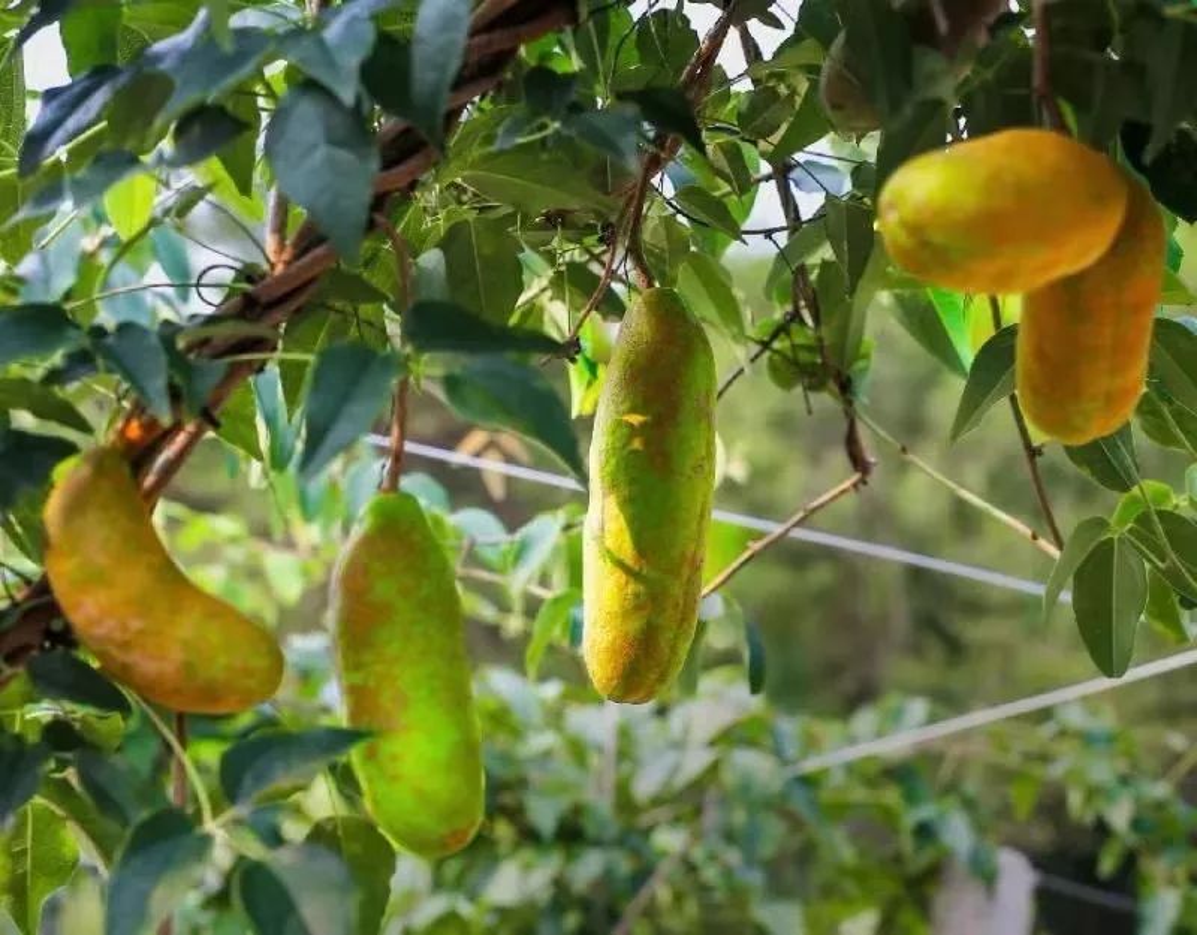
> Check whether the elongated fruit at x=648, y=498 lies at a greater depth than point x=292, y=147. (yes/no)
Yes
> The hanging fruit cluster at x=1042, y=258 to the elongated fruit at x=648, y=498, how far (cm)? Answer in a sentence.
A string stretched from the hanging fruit cluster at x=1042, y=258 to the elongated fruit at x=648, y=498 would measure 23.1cm.
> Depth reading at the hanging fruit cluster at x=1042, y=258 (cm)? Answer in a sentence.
The z-distance from the camera to the hanging fruit cluster at x=1042, y=258 is 77.7cm.
